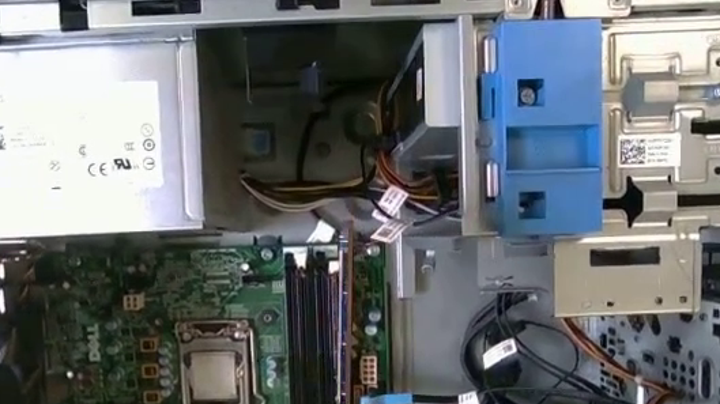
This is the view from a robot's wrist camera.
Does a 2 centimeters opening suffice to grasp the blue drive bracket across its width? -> No.
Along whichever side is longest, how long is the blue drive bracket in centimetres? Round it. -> About 8 centimeters.
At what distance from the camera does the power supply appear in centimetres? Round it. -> Depth: 22 centimeters.
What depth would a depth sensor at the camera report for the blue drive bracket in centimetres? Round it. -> Maybe 21 centimeters.
